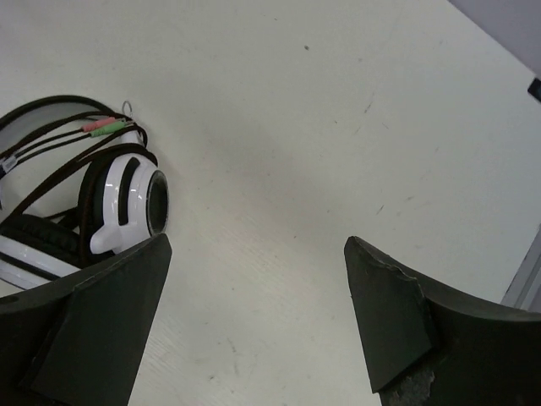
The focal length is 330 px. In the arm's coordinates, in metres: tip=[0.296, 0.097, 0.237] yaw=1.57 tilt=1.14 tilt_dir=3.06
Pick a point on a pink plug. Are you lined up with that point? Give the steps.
Pink plug: at (89, 127)
Spot straight below the gripper: (228, 271)
Gap right in the image ≈ -0.134 m
Gap up in the image ≈ 0.121 m
Image right, in the arm's axes = (cos(yaw), sin(yaw)) = (cos(1.57), sin(1.57)) = (0.001, 1.000)
Image up, in the arm's axes = (-sin(yaw), cos(yaw)) = (-1.000, 0.001)
Move = gap right × image right + gap up × image up = -0.134 × (0.001, 1.000) + 0.121 × (-1.000, 0.001) = (-0.121, -0.134) m
New position = tip + move = (0.296, 0.097) + (-0.121, -0.134) = (0.175, -0.037) m
Distance to move = √((-0.121)² + (-0.134)²) = 0.181 m
Lined up (within 0.02 m)? 0.181 ≥ 0.02, so no
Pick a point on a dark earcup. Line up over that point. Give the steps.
Dark earcup: at (44, 236)
Spot straight below the gripper: (228, 271)
Gap right in the image ≈ -0.146 m
Gap up in the image ≈ 0.018 m
Image right, in the arm's axes = (cos(yaw), sin(yaw)) = (cos(1.57), sin(1.57)) = (0.001, 1.000)
Image up, in the arm's axes = (-sin(yaw), cos(yaw)) = (-1.000, 0.001)
Move = gap right × image right + gap up × image up = -0.146 × (0.001, 1.000) + 0.018 × (-1.000, 0.001) = (-0.018, -0.146) m
New position = tip + move = (0.296, 0.097) + (-0.018, -0.146) = (0.278, -0.049) m
Distance to move = √((-0.018)² + (-0.146)²) = 0.147 m
Lined up already (within 0.02 m)? 0.147 ≥ 0.02, so no
